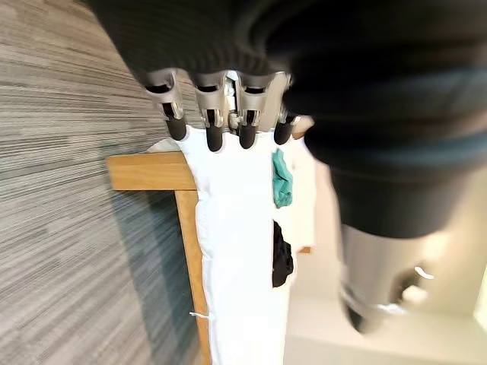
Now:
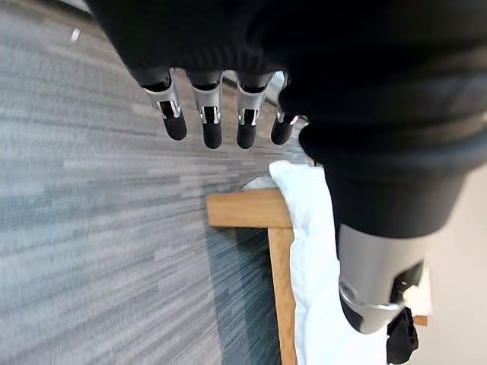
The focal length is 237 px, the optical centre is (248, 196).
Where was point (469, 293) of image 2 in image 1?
hidden
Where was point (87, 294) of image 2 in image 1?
out of view
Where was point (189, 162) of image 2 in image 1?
[78, 119]
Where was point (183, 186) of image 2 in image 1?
[74, 148]
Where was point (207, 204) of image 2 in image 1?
[108, 167]
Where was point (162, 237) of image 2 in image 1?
[54, 207]
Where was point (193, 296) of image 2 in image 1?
[103, 261]
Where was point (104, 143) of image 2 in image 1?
out of view
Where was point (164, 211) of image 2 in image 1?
[53, 179]
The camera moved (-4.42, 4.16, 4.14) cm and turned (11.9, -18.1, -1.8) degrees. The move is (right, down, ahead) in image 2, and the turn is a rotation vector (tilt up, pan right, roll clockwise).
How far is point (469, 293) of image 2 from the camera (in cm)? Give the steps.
Same point in image 1: hidden, so can't triangulate
Depth by eye: about 115.2 cm
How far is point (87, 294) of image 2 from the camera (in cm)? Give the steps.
Same point in image 1: out of view, so can't triangulate
Depth by eye: about 55.9 cm
